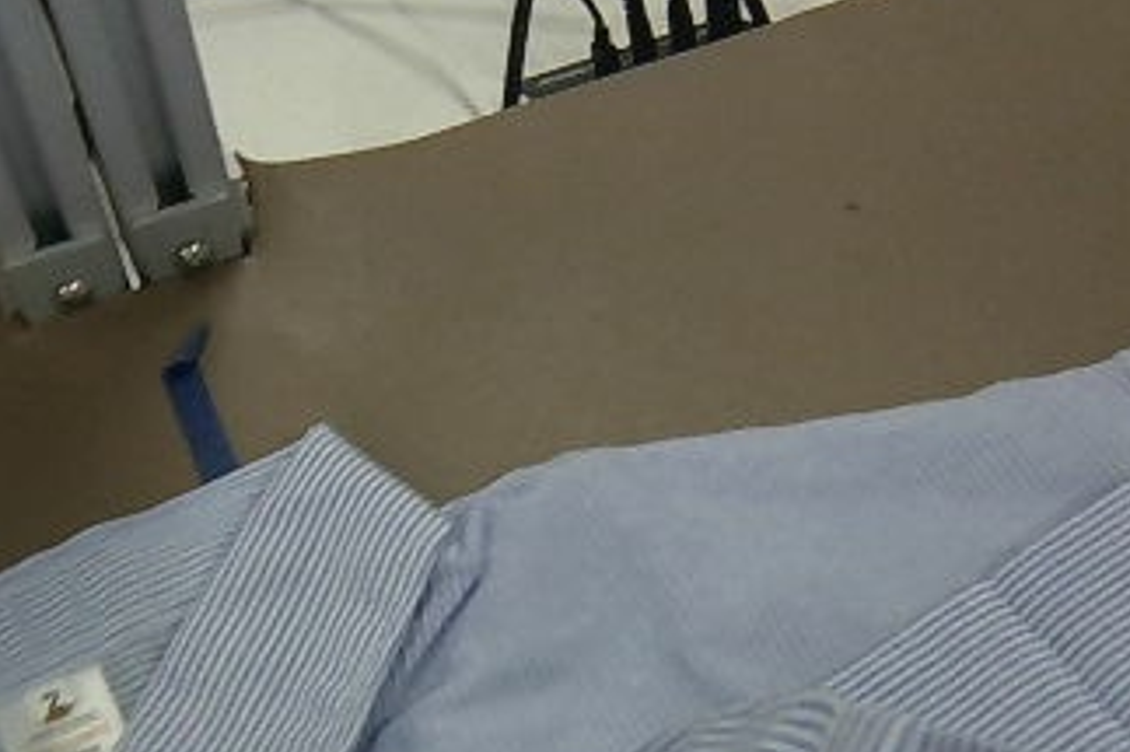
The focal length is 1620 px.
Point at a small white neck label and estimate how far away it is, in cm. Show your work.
Location: (57, 729)
Endpoints: (6, 749), (117, 707)
Apparent span = sqrt((117 - 6)^2 + (749 - 707)^2) = 119 px
Physical span ≈ 2.5 cm
Depth = focal length * physical span / apparent span = 1620 * 2.5 / 119 = 34.0 cm
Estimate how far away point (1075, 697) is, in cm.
33.4
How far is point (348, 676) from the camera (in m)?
0.35
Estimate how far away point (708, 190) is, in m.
0.44
